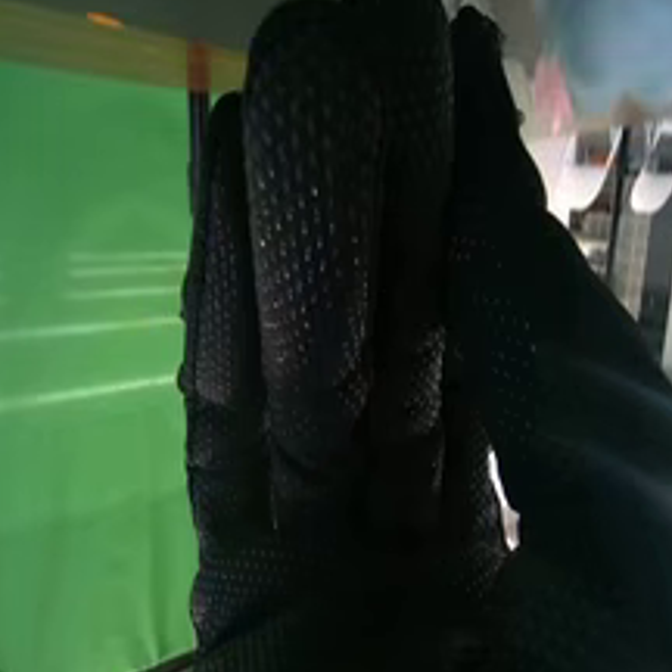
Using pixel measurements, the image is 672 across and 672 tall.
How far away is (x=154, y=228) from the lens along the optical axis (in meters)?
1.079

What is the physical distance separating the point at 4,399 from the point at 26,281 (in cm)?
19.8

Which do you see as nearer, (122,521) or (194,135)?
(194,135)

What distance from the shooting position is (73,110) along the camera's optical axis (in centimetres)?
96.1

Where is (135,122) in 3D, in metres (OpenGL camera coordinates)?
(-0.588, 0.351, -1.027)

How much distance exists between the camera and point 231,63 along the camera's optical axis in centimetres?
27.4

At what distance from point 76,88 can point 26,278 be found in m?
0.325

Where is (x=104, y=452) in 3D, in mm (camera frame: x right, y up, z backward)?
(-733, -208, -1111)

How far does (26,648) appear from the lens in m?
1.088

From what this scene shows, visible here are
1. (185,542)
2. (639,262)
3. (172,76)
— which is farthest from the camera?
(639,262)

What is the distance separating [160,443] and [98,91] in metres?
0.627

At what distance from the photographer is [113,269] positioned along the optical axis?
3.448 ft

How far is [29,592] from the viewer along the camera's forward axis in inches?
42.24

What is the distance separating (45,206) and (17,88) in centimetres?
17.1

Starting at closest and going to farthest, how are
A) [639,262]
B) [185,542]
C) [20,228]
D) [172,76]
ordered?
[172,76]
[20,228]
[185,542]
[639,262]

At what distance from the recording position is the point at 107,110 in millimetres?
993

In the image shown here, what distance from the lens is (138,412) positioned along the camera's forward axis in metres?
1.142

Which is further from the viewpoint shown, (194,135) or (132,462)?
(132,462)

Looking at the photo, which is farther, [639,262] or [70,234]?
[639,262]

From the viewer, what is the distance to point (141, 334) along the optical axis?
1.107 metres

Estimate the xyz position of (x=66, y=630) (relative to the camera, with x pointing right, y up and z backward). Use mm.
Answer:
(-864, -532, -1130)

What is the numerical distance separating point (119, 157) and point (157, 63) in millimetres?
906

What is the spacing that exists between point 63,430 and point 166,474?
30.1cm
